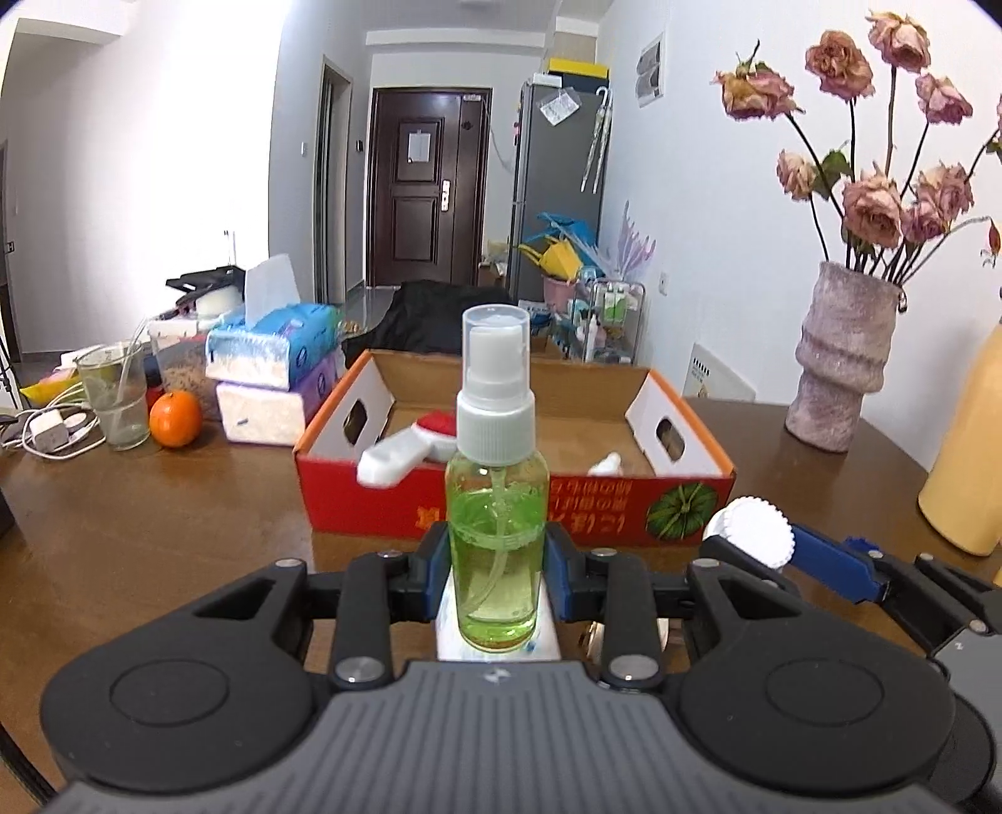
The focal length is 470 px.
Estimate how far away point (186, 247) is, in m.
2.228
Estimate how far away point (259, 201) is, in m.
2.175
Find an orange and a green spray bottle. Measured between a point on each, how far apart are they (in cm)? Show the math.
Orange: pixel (175, 416), depth ≈ 39.8 cm
Green spray bottle: pixel (495, 479), depth ≈ 12.2 cm
Gap across the image ≈ 33.1 cm
Depth gap = 39.8 - 12.2 = 27.6 cm
Distance = sqrt(gap across the image^2 + depth gap^2) = sqrt(33.1^2 + 27.6^2) = 43.1 cm
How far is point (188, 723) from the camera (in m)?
0.040
